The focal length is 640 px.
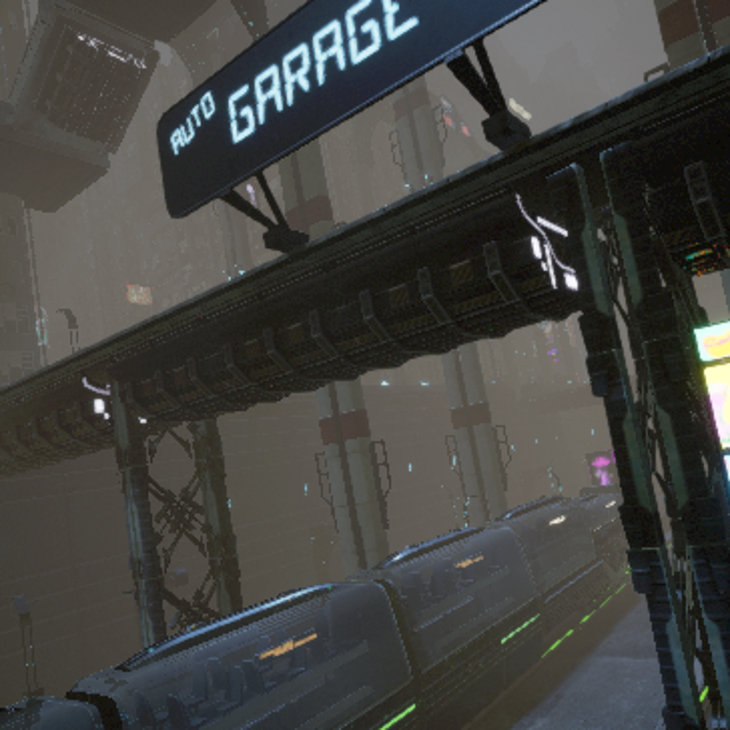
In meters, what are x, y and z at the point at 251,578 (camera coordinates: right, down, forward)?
(-6.20, 11.94, 35.58)

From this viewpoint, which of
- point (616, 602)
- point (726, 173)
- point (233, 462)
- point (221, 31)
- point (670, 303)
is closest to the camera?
point (726, 173)

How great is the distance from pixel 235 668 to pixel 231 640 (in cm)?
216

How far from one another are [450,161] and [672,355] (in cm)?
6549

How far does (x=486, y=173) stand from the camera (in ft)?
32.7

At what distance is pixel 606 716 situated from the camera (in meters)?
19.6

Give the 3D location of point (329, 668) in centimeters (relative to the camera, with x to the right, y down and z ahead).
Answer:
(-80, 733, 1522)

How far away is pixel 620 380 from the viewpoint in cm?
955

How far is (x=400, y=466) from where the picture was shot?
160 ft

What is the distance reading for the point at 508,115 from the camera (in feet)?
29.0

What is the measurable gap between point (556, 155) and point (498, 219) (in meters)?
1.27

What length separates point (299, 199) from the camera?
27.2 meters

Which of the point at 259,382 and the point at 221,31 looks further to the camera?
the point at 221,31

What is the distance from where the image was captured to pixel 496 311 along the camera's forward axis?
1124cm

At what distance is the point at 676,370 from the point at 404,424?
41.4 m

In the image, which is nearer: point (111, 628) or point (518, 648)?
point (518, 648)

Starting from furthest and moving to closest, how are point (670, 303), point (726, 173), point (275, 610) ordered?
1. point (275, 610)
2. point (670, 303)
3. point (726, 173)

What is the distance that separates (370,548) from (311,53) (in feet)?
62.8

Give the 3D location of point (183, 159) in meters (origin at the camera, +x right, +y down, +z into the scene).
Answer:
(-3.21, -3.66, 11.78)

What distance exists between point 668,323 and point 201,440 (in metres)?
14.1

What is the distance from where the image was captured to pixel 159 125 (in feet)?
40.2

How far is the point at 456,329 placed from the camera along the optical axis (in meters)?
11.7

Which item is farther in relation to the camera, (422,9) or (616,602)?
(616,602)
